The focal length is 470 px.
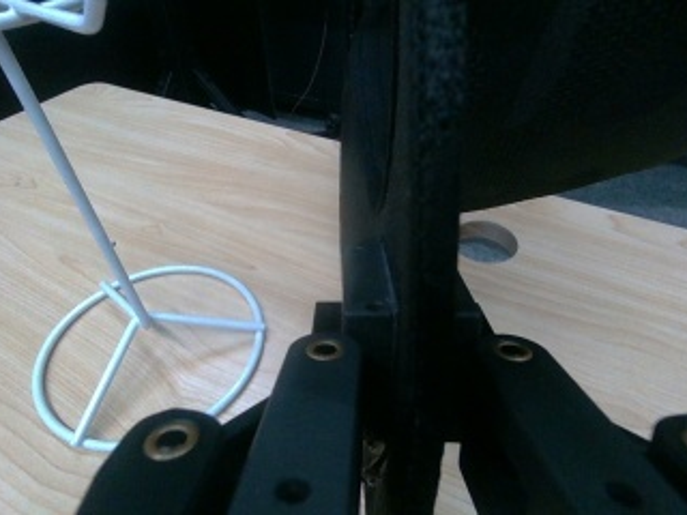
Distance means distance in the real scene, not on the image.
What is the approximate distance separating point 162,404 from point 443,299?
0.244 metres

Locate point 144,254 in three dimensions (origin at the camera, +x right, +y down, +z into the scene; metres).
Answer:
(-0.152, -0.002, 0.357)

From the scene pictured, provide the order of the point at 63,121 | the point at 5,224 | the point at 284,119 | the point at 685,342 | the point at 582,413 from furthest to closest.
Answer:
the point at 284,119
the point at 63,121
the point at 5,224
the point at 685,342
the point at 582,413

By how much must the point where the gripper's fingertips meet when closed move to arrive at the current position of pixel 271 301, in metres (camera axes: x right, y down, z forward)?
(-0.058, 0.023, 0.204)

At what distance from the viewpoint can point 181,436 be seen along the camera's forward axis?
0.199 feet

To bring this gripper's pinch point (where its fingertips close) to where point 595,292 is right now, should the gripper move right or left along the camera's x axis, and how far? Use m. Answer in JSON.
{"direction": "right", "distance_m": 0.162}

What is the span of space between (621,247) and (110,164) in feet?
1.506

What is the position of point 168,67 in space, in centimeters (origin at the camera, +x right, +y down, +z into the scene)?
(-52.9, -57.5, 140.7)

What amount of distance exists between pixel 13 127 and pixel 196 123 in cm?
20.5

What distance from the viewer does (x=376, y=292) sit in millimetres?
85

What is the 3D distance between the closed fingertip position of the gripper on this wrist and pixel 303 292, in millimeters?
214

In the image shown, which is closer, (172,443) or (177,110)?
(172,443)

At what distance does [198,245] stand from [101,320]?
0.088 meters

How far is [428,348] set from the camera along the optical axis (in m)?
0.064

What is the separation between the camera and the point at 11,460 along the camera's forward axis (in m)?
0.241

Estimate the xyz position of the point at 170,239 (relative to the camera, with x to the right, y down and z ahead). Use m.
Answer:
(-0.137, -0.014, 0.369)

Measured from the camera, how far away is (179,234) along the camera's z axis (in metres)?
0.373

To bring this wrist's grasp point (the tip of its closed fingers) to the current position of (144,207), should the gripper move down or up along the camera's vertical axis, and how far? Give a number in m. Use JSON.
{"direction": "up", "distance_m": 0.050}

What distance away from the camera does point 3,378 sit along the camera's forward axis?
27.7cm

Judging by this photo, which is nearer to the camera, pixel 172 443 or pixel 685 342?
pixel 172 443

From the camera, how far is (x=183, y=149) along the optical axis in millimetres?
475

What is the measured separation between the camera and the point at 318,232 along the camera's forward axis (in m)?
0.369

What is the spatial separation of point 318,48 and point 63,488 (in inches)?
57.55

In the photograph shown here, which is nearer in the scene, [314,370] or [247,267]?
[314,370]

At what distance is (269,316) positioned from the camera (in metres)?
0.307

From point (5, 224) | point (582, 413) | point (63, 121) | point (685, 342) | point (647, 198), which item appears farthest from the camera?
point (647, 198)

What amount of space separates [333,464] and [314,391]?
0.046ft
